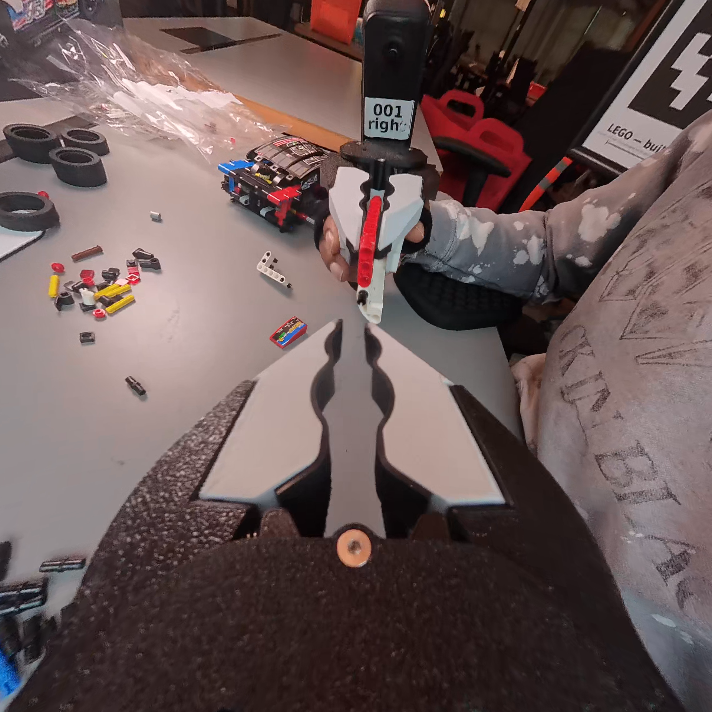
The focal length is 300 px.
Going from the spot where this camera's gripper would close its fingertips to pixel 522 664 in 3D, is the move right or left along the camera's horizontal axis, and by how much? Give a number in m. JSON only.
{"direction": "right", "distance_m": 0.022}

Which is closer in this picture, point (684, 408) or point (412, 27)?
point (684, 408)

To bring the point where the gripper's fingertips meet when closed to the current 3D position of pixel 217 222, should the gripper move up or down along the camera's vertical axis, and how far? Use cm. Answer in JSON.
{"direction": "up", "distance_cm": 14.5}

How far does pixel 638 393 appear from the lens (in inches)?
7.69

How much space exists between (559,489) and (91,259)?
366 mm

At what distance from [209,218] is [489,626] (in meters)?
0.419

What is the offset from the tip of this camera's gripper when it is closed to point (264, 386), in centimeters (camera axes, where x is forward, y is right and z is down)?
(-5.8, -2.9, 2.4)

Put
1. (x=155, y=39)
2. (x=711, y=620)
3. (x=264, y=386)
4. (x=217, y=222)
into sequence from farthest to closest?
(x=155, y=39), (x=217, y=222), (x=711, y=620), (x=264, y=386)

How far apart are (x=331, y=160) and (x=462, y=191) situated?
0.863 metres

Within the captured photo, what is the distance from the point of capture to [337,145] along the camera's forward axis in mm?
598

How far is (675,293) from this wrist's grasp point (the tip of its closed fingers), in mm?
222

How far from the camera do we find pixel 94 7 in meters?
0.426

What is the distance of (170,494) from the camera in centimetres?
6.4

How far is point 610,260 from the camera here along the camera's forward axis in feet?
0.885

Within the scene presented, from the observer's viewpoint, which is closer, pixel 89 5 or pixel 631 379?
pixel 631 379

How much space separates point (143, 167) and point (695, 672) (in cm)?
64.8

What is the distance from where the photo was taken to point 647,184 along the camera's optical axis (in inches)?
11.04

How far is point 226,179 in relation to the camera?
37.2 centimetres

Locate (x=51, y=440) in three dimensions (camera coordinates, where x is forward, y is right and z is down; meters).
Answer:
(0.176, -0.179, 0.050)

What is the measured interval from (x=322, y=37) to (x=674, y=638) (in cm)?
297.8

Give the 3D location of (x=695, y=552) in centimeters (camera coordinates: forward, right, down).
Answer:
(15.5, 17.6, 10.2)

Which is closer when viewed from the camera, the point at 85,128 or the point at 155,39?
the point at 85,128

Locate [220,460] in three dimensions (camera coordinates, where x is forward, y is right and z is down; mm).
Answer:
(71, -32, 25)

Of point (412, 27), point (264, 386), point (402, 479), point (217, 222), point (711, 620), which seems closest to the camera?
point (402, 479)

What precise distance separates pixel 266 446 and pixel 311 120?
724mm

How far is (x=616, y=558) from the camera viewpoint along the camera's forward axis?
182mm

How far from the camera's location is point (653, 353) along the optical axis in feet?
0.647
